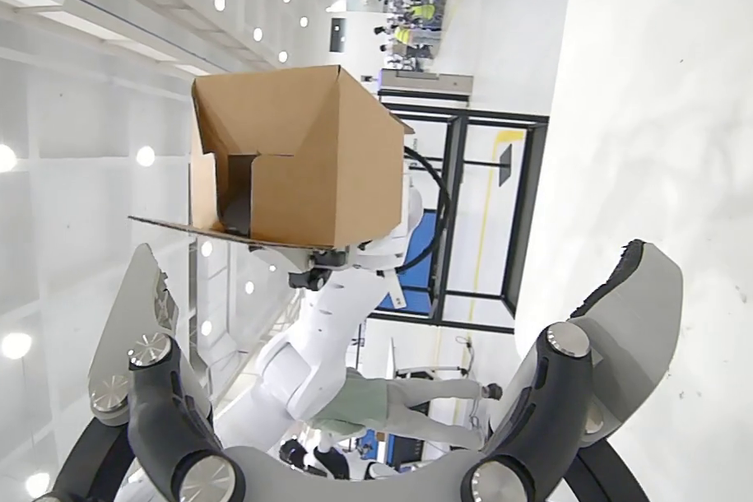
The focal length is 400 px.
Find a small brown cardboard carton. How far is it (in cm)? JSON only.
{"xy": [295, 155], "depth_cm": 17.6}
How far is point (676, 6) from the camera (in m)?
0.31
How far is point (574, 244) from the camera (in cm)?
48.1
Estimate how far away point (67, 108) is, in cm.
351.8
